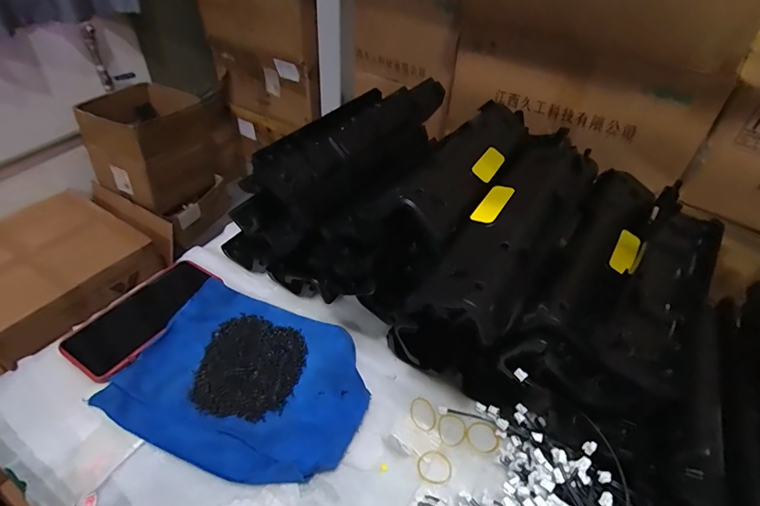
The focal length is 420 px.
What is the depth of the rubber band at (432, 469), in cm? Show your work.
Opposite edges: (416, 467), (452, 467)
True span ≈ 3.3 cm
Span in the image = 452 − 416 = 36 px
Distance from the camera = focal length × true span / span in the image = 420 × 3.3 / 36 = 38.5 cm
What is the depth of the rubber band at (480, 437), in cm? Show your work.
Opposite edges: (466, 437), (498, 437)
True span ≈ 3.2 cm
Span in the image = 498 − 466 = 32 px
Distance from the camera = focal length × true span / span in the image = 420 × 3.2 / 32 = 42.0 cm
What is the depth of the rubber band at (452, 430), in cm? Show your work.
Opposite edges: (451, 415), (451, 446)
True span ≈ 3.1 cm
Span in the image = 446 − 415 = 31 px
Distance from the camera = focal length × true span / span in the image = 420 × 3.1 / 31 = 42.0 cm
